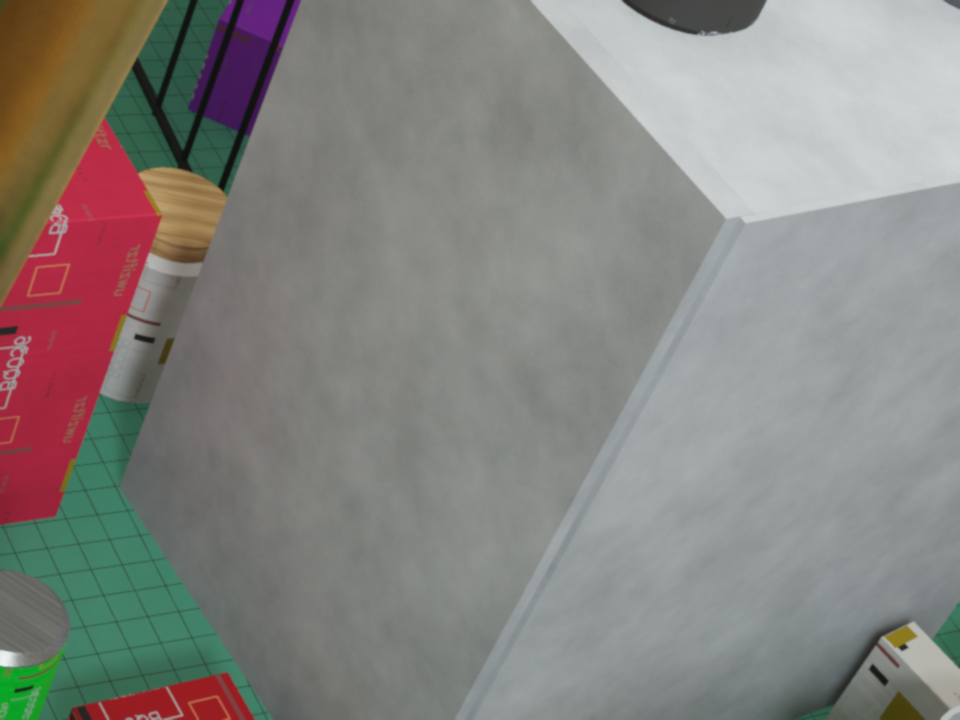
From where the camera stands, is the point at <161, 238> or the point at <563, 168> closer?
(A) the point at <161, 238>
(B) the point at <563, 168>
(B) the point at <563, 168>
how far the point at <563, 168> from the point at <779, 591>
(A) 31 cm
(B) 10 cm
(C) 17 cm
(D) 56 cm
(A) 31 cm
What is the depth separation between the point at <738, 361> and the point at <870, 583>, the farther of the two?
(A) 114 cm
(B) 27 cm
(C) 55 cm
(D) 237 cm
(B) 27 cm
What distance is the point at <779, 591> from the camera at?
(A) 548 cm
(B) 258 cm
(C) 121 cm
(C) 121 cm
